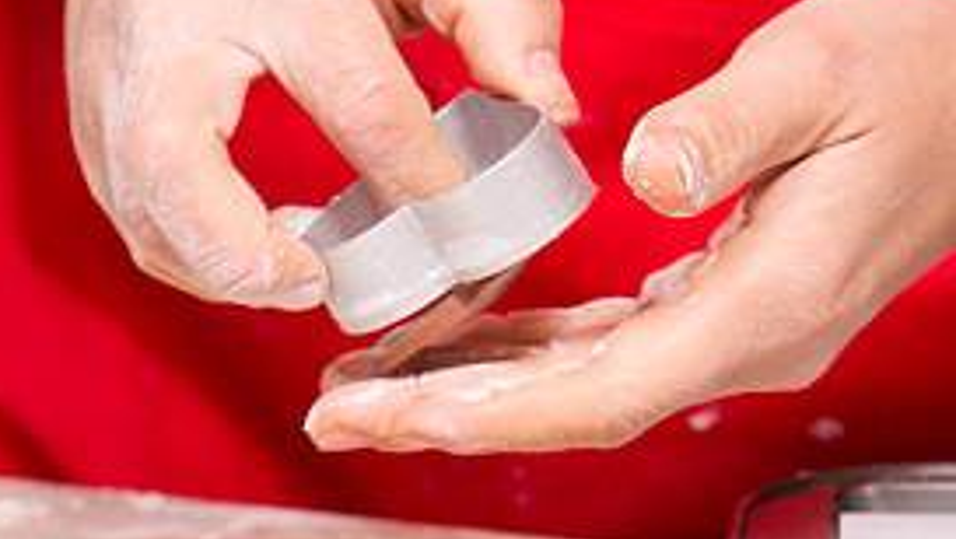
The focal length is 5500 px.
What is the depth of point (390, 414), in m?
1.316
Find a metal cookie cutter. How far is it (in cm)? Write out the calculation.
Location: (456, 218)
Opposite edges: (327, 302), (565, 145)
Span in pixels = √((565 - 327)² + (302 - 145)²) = 285 px
Physical span ≈ 6.8 cm
Depth = focal length · physical span / span in pixels = 5500 · 6.8 / 285 = 131.2 cm
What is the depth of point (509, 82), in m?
1.347
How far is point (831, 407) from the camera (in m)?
1.492
